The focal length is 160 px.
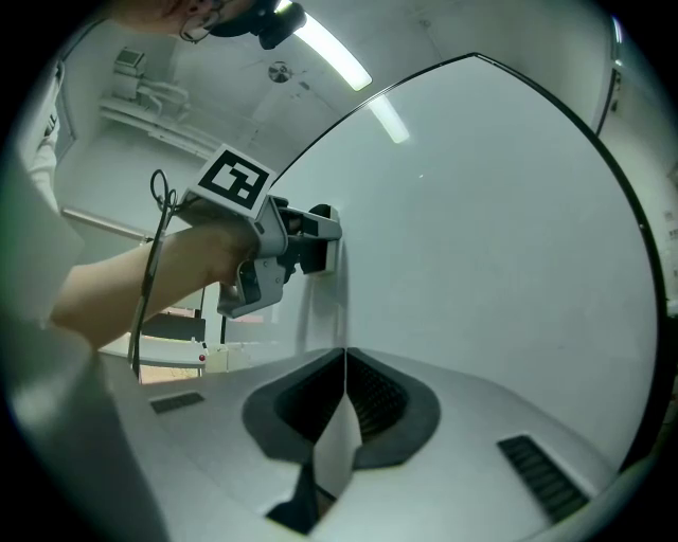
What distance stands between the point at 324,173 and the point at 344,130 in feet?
0.446

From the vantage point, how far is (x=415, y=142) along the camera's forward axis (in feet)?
0.616

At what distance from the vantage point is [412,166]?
185 millimetres

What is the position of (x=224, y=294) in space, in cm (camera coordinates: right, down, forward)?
(-14.3, 3.3, 16.5)

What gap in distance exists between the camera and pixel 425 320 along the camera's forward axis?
0.140 meters

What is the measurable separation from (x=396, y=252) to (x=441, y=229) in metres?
0.054

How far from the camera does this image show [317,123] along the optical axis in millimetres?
1711

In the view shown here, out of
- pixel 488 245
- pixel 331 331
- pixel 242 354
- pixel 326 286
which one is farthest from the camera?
pixel 242 354

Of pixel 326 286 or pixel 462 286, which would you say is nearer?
pixel 462 286

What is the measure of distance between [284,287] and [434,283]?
279 millimetres

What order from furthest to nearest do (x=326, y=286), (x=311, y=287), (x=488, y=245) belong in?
(x=311, y=287), (x=326, y=286), (x=488, y=245)

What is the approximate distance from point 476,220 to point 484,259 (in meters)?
0.040

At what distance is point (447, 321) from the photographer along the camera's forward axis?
12.6 centimetres

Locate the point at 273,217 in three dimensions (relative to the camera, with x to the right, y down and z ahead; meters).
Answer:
(-0.071, -0.051, 0.152)

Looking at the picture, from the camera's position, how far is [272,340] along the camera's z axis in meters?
0.313

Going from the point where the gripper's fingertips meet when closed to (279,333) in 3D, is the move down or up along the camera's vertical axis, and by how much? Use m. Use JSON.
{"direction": "down", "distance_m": 0.083}

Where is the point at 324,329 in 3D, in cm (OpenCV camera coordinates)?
(-2.6, 9.0, 22.1)

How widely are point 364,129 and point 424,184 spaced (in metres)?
0.223

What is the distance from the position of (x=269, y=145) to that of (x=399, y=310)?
283.8 centimetres

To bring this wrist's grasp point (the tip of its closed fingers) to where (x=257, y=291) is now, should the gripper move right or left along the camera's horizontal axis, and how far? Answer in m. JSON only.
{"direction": "left", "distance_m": 0.082}

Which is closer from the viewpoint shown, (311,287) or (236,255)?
(236,255)

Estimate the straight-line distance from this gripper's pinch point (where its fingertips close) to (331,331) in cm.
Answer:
11.3

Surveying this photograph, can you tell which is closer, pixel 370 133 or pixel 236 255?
pixel 236 255

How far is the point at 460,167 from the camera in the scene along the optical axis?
14.2 cm

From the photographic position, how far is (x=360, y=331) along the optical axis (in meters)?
0.183

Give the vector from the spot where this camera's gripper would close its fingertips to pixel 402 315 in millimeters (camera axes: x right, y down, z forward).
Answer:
(68, -3, 49)

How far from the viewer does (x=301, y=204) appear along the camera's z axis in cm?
35.9
